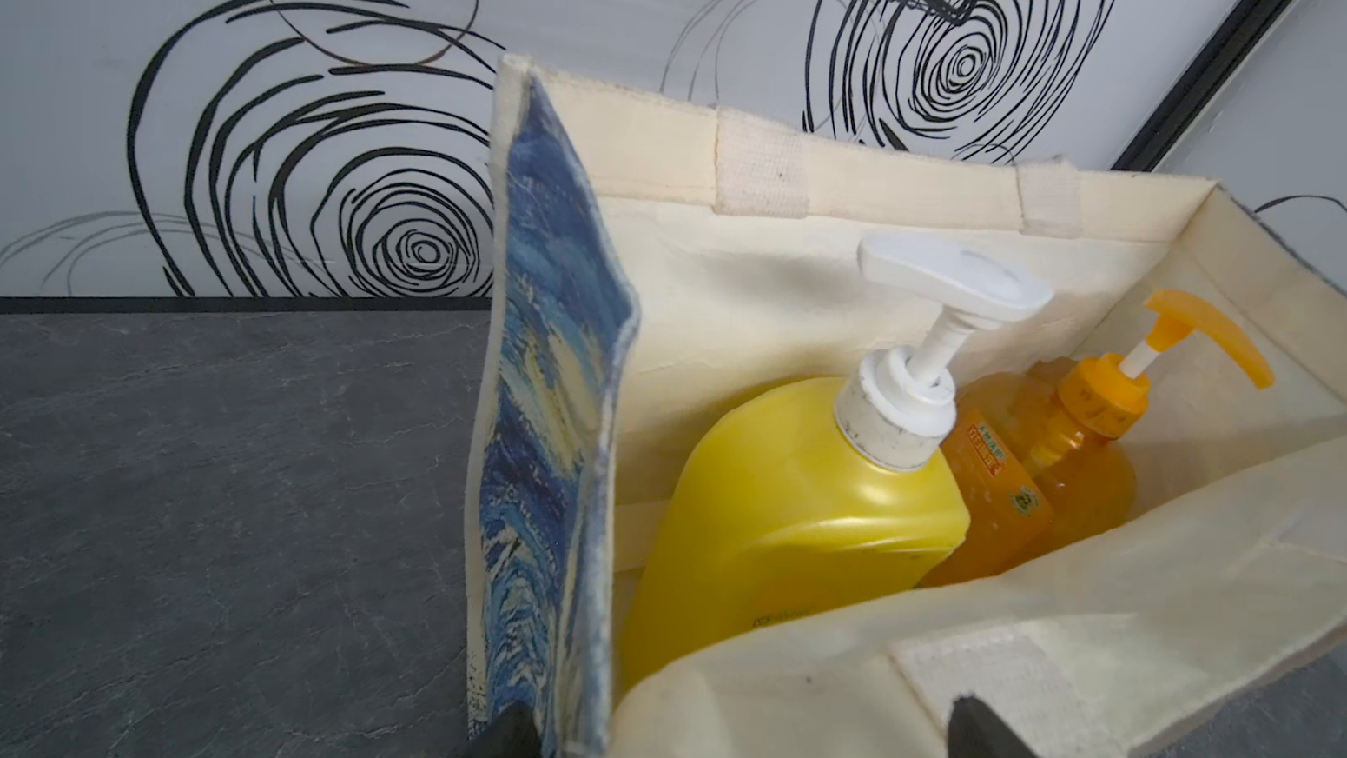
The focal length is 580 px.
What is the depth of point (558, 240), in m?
0.12
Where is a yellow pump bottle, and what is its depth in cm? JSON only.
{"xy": [814, 514], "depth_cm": 18.6}
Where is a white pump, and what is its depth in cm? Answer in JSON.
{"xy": [895, 408], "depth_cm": 17.7}
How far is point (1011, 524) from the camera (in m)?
0.29
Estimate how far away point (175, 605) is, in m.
0.29
